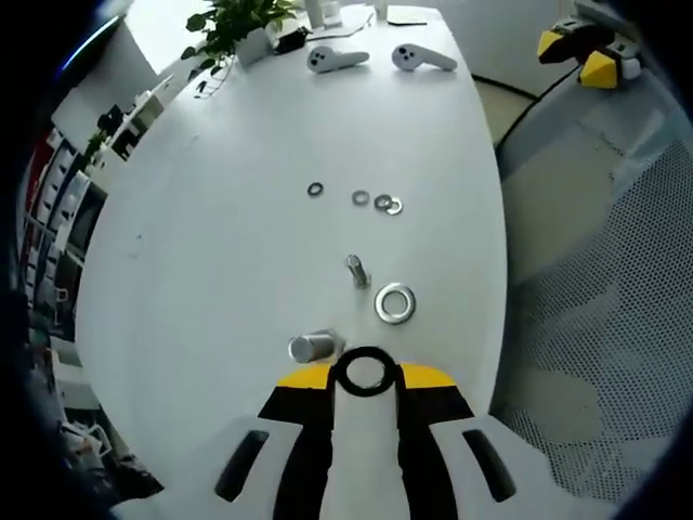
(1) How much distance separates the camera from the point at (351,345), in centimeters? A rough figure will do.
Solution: Close to 20 centimeters.
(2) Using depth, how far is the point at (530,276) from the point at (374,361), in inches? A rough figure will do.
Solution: Around 7 inches.
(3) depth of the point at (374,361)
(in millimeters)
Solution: 190 millimeters.
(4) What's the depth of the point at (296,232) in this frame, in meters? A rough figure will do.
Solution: Roughly 0.24 meters from the viewpoint.
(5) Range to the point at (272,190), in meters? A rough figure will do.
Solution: That's 0.26 meters.
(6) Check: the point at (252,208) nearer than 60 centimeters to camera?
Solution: Yes
